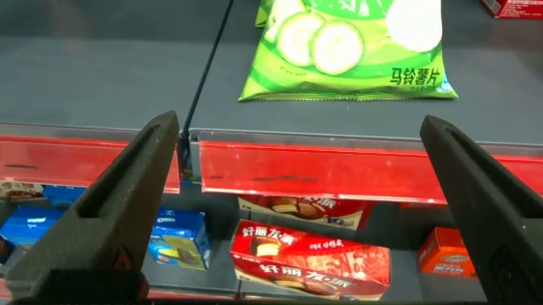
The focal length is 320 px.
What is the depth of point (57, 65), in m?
0.28
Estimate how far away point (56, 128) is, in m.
0.23
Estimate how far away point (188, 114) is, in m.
0.24
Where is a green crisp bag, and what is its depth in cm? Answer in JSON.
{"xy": [351, 45], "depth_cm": 21.6}
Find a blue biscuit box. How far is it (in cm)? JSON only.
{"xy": [178, 247], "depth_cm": 48.4}
